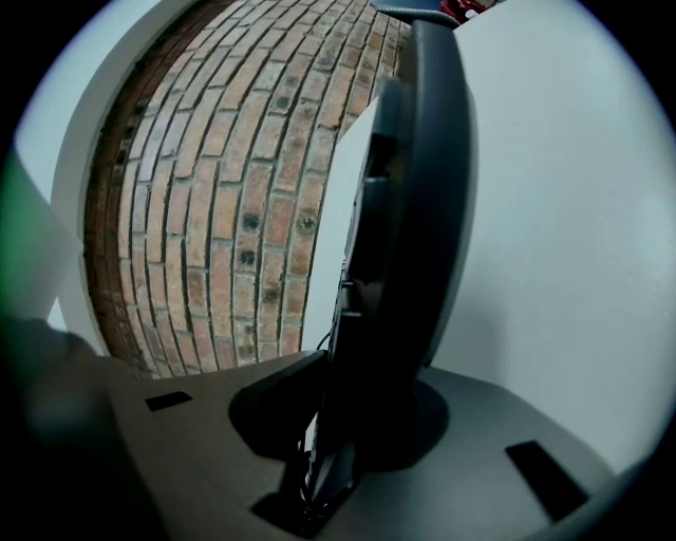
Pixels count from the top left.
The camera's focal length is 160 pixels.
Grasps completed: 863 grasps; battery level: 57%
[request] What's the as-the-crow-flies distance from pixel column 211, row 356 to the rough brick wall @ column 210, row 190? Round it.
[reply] Approx. 0.49 m.
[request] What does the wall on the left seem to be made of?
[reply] It seems to be made of bricks with mortar between them.
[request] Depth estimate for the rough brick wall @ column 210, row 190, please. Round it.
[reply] Approx. 0.31 m.
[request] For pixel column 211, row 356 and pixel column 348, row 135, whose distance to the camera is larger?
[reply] Pixel column 211, row 356.
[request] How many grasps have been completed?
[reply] 863 grasps have been completed.
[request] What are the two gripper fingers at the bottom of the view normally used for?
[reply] Gripping and holding things
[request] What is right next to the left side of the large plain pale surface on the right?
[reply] A long black object
